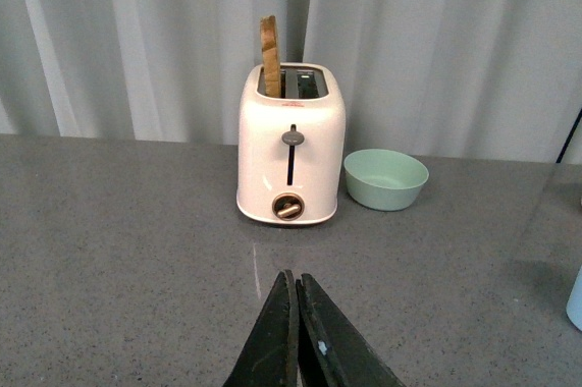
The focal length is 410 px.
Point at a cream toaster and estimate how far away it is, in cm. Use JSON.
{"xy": [291, 136], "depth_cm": 43.5}
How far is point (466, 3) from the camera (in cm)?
60.8
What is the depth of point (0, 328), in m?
0.393
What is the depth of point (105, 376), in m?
0.350
